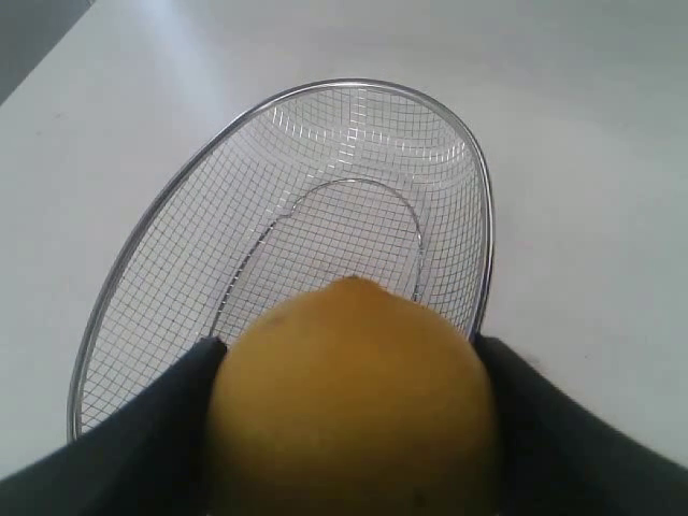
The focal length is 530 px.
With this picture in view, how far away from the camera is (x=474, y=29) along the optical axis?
47.3 centimetres

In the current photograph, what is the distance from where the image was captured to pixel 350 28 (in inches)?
19.69

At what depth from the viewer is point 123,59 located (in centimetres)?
53.3

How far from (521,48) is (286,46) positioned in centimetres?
21.1

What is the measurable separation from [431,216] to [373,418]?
288 mm

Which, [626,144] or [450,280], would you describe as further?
[626,144]

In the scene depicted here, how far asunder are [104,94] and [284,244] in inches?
10.42

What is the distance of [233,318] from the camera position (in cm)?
35.3

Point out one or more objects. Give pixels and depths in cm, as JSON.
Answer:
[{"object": "basket", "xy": [130, 284], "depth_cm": 32.4}, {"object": "lemon", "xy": [354, 403], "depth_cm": 8.0}]

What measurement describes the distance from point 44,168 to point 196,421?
1.470 feet

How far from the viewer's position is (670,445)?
11.11 inches

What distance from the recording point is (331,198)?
393mm

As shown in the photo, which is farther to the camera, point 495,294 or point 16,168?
point 16,168

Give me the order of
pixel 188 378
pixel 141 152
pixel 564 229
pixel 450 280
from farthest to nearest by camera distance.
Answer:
pixel 141 152, pixel 564 229, pixel 450 280, pixel 188 378

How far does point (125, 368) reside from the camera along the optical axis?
311 mm

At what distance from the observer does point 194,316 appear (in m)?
0.350

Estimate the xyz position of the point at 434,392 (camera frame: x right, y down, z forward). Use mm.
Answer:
(15, 25, 85)

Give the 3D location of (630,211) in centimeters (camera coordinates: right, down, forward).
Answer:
(19.3, -1.5, 35.7)
